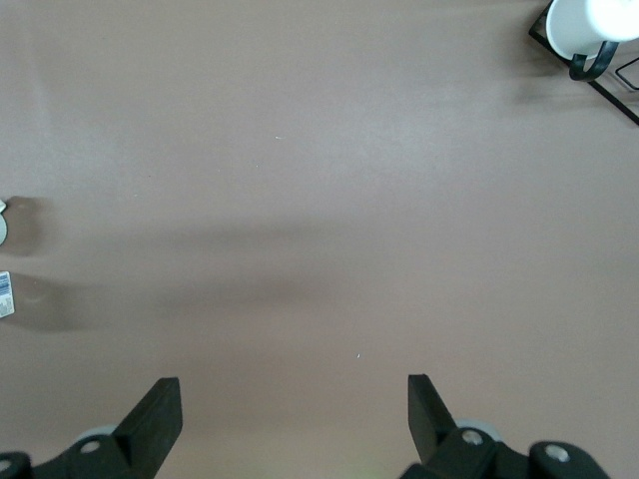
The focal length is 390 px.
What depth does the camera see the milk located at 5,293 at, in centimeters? 63.7 cm
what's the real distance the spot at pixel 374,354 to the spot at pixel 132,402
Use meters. 0.432 m
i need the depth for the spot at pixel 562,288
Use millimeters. 611 mm
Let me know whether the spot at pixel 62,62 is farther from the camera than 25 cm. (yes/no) Yes
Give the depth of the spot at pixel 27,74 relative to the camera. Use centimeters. 58.5 cm
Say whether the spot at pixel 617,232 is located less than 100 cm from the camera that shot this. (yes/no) Yes
